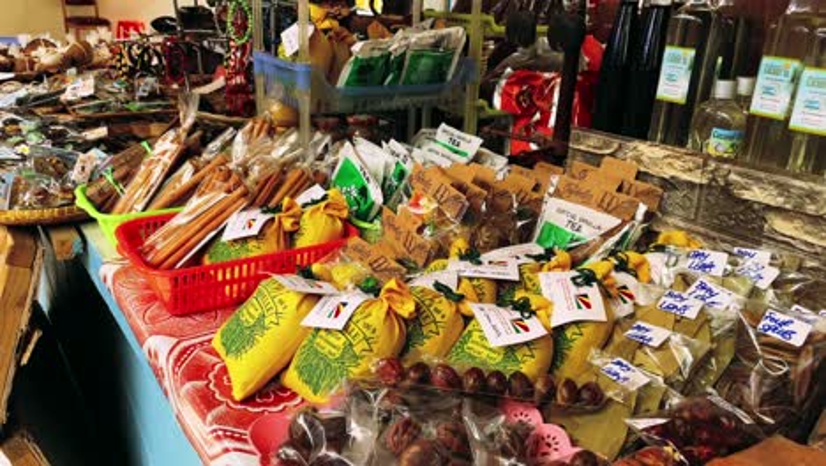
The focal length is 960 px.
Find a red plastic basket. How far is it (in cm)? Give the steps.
Pixel: (212, 276)
Edges: (120, 253), (357, 235)
Span in pixels = √((357 − 120)² + (253 − 235)²) = 238 px
Physical span ≈ 30.8 cm
Distance from the camera = focal length × physical span / span in pixels = 960 × 30.8 / 238 = 124.2 cm
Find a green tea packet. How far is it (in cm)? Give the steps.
Pixel: (357, 184)
Edges: (341, 145), (371, 219)
Span in pixels = √((371 − 341)² + (219 − 145)²) = 80 px
Physical span ≈ 12.0 cm
Distance from the camera = focal length × physical span / span in pixels = 960 × 12.0 / 80 = 144.0 cm
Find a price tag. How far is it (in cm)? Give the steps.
Pixel: (507, 325)
Edges: (473, 313), (546, 334)
Span in pixels = √((546 − 473)² + (334 − 313)²) = 76 px
Physical span ≈ 8.0 cm
Distance from the camera = focal length × physical span / span in pixels = 960 × 8.0 / 76 = 101.1 cm
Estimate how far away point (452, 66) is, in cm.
175.5
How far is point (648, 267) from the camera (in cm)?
112.8
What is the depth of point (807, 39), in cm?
112.7
